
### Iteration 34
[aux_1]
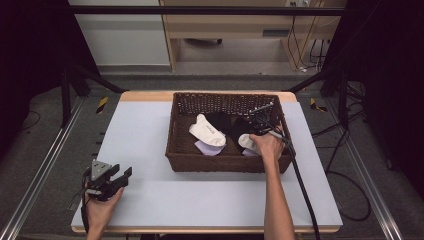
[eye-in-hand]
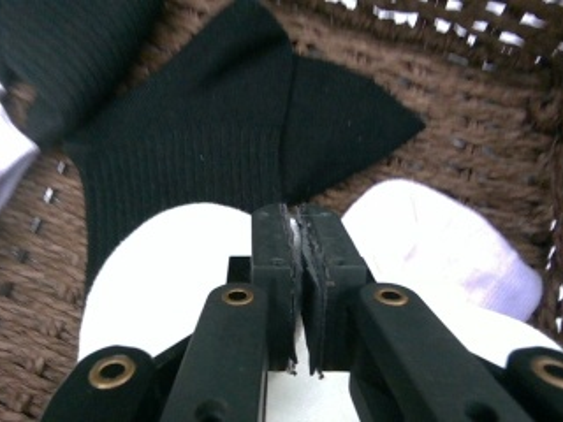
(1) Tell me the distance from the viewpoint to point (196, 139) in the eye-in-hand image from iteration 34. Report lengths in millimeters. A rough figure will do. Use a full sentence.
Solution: The camera is 137 millimeters from point (196, 139) in the eye-in-hand image from iteration 34.

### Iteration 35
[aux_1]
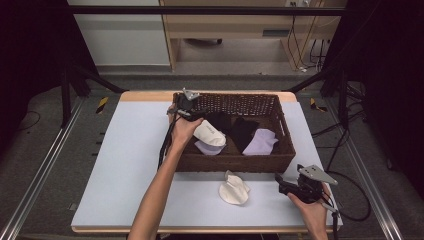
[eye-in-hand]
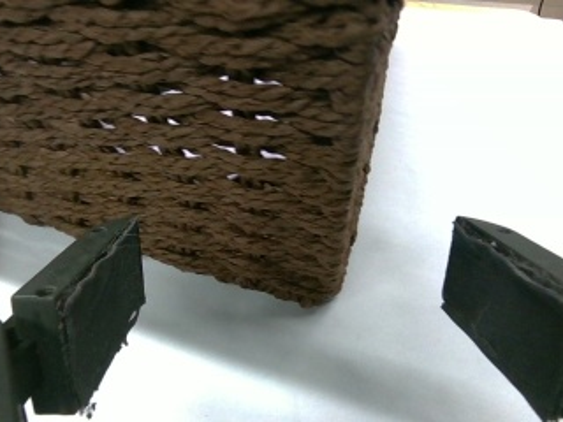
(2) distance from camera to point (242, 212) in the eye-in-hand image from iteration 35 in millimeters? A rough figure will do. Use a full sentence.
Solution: Point (242, 212) in the eye-in-hand image from iteration 35 sits about 122 millimeters away.
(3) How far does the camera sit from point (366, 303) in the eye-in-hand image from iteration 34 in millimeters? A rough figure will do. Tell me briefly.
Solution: Looks like 69 millimeters.
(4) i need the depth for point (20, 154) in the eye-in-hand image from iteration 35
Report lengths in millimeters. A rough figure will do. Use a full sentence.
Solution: The camera is 146 millimeters from point (20, 154) in the eye-in-hand image from iteration 35.
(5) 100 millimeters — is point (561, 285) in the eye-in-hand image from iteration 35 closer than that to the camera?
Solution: yes
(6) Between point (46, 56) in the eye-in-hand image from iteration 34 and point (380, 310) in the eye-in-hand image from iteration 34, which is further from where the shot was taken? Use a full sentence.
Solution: I'd go with point (46, 56) in the eye-in-hand image from iteration 34.
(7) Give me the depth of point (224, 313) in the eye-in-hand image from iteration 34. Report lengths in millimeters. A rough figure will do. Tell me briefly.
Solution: 65 millimeters.
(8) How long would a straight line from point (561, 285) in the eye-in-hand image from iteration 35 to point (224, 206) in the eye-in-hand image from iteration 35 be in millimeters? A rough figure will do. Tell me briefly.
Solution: It comes to 87 millimeters.
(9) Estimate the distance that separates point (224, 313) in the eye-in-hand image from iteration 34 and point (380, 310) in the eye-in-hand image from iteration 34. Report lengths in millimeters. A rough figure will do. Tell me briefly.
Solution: About 27 millimeters apart.
